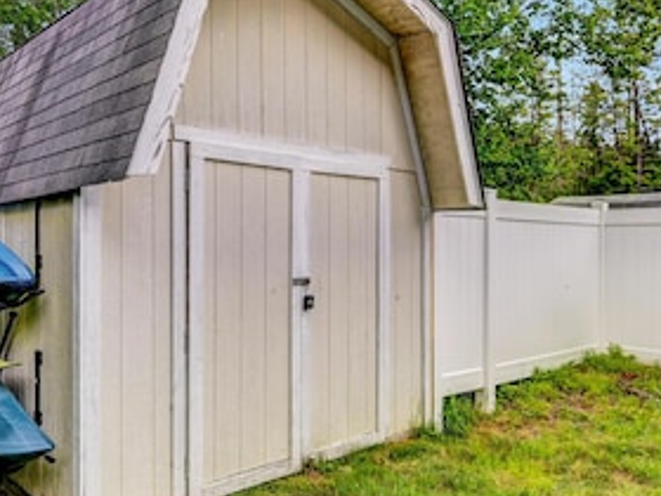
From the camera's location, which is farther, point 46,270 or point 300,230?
point 300,230

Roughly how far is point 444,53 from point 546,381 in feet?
11.6

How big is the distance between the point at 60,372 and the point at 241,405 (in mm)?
1121

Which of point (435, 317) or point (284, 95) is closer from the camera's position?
point (284, 95)

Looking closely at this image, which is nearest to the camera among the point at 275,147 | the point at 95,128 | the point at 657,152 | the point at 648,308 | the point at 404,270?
the point at 95,128

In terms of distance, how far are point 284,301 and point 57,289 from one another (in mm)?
1429

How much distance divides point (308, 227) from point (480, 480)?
6.24 feet

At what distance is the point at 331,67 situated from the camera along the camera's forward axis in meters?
4.06

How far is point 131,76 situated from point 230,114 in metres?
0.75

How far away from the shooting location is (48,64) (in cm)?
389

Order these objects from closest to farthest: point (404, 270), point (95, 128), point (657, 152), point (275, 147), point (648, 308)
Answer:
point (95, 128) < point (275, 147) < point (404, 270) < point (648, 308) < point (657, 152)

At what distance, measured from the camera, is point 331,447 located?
4106 millimetres

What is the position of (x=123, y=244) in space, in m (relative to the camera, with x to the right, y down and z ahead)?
(-1.11, -0.02, 2.90)

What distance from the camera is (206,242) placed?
3.29m

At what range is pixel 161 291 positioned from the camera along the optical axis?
3.07 metres

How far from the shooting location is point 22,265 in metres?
3.02

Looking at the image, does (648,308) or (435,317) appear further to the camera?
(648,308)

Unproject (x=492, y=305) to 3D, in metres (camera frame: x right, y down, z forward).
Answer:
(1.39, 0.52, 5.75)

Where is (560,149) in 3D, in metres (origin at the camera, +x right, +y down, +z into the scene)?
(7.13, -3.24, 20.77)

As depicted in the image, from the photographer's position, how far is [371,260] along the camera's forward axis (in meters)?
4.35

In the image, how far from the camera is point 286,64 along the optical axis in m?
3.75

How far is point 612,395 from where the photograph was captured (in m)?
6.03

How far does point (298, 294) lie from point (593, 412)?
10.2 feet
